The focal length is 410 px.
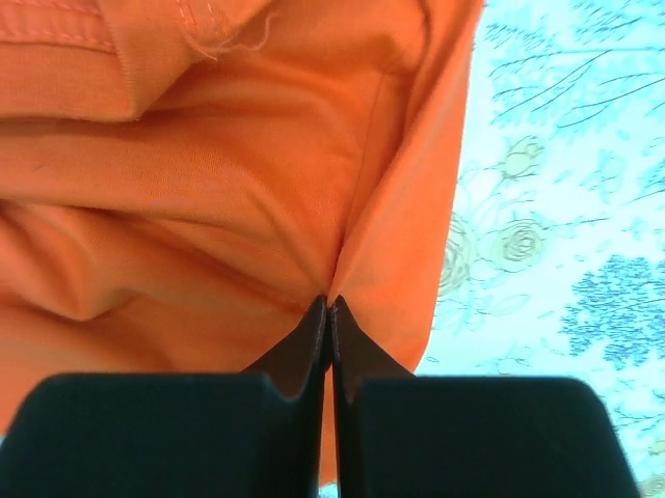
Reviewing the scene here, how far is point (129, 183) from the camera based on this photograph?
0.133m

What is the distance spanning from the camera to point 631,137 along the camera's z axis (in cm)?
17.7

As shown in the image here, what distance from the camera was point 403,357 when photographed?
180 mm

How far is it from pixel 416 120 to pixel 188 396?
13.1 centimetres

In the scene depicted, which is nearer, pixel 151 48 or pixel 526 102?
pixel 151 48

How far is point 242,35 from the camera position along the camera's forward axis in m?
0.128

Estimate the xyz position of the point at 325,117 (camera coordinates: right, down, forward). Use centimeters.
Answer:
(-0.3, -4.9, 14.6)

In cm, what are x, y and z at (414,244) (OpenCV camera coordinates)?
(3.2, -0.4, 16.2)

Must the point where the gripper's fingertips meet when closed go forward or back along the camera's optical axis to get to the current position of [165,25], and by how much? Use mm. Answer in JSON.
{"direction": "back", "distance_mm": 44}

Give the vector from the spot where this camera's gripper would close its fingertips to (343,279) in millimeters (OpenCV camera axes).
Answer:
(5, -9, 6)

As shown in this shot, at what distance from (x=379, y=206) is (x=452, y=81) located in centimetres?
4.9

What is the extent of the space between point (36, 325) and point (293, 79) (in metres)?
0.128

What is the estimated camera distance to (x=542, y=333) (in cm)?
20.8

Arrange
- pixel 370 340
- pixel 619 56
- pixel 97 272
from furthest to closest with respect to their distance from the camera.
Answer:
pixel 619 56, pixel 97 272, pixel 370 340

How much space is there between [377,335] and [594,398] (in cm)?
13.7

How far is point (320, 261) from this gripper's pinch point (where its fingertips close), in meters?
0.018

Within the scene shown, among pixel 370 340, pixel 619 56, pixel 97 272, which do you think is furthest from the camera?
pixel 619 56

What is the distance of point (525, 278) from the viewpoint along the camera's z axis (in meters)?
0.194

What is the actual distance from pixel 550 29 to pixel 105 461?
0.626 ft

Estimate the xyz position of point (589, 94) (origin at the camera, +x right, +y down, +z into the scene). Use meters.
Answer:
(0.107, -0.066, 0.167)

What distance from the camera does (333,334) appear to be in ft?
0.345

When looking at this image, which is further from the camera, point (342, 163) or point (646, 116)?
point (646, 116)

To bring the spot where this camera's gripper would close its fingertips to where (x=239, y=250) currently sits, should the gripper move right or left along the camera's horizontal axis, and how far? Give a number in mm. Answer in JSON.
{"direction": "left", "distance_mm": 33}

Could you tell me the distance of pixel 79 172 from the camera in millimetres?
130

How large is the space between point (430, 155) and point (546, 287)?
0.098 meters

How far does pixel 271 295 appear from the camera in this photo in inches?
6.41
